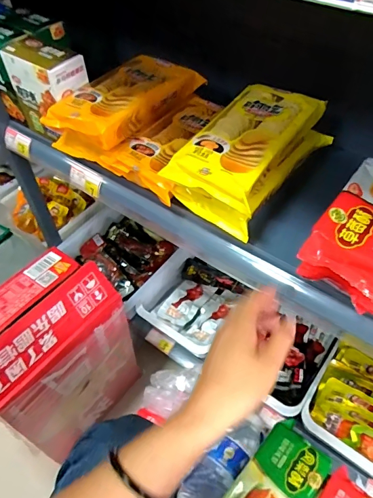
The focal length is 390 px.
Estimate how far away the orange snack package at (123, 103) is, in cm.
62.1
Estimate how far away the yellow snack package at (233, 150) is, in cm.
53.7
